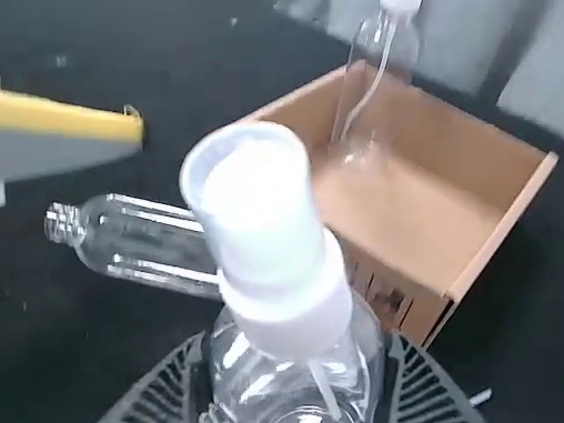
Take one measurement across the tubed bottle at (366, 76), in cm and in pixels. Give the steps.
True size ≈ 3.9 cm
Opposite edges: (346, 72), (402, 85)
Apparent size = √((402 - 346)² + (85 - 72)²) = 57 px
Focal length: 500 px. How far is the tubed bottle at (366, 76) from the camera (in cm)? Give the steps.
Depth = focal length × true size / apparent size = 500 × 3.9 / 57 = 34.2 cm
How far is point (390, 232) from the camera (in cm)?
31.7
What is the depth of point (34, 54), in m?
0.38
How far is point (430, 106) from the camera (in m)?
0.35
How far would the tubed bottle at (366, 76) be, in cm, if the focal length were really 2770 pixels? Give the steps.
Depth = focal length × true size / apparent size = 2770 × 3.9 / 57 = 189.5 cm
